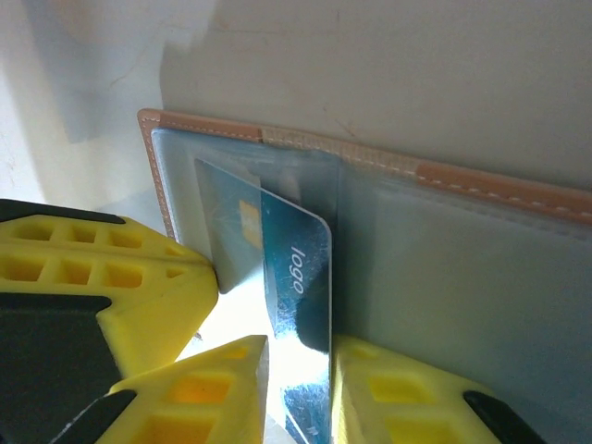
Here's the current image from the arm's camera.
Range to the point at column 300, row 98? In centimetres, please. 8.3 cm
Tell me the distance from the camera to the point at column 89, row 293. In centimetres, please. 9.0 cm
what's the real distance the point at column 401, row 118 to the point at column 90, row 42
In centimetres, please. 13.6 cm
Give me the depth of the point at column 383, row 375. In centimetres, please. 7.1 cm
Please tell me whether the point at column 90, row 42 or the point at column 491, row 152 is farther from the camera. the point at column 90, row 42
Need depth of the point at column 401, row 118 from the camera. In centimetres, please. 6.8 cm
From where this photo was taken, how far away is the point at column 506, row 329? In centimetres, please. 6.5 cm
How far apart, point to point, are the point at column 89, row 293 and the point at column 383, row 375? In centimetres, please. 7.2 cm
